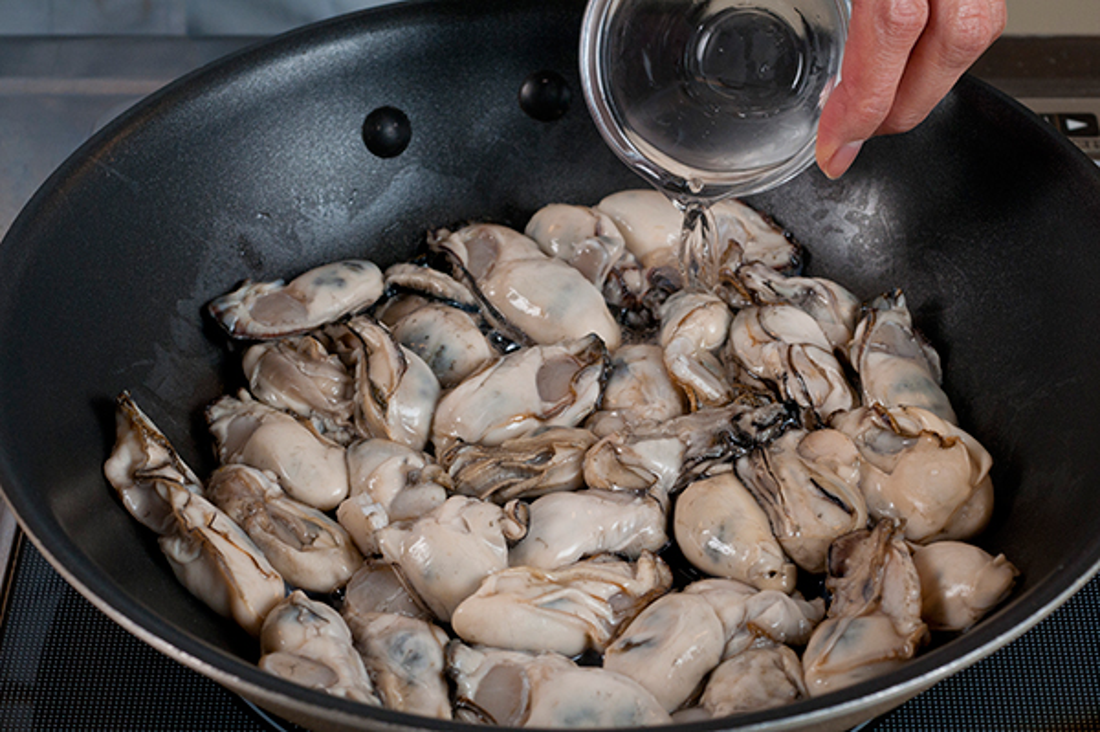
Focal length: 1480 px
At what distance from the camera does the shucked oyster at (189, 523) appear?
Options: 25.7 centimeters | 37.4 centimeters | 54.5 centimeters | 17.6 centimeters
37.4 centimeters
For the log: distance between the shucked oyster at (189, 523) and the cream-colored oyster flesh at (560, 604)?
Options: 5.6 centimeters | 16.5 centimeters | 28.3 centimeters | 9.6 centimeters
9.6 centimeters
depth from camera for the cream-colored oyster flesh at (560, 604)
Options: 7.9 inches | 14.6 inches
14.6 inches
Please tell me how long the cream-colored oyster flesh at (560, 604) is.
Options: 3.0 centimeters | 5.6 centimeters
5.6 centimeters
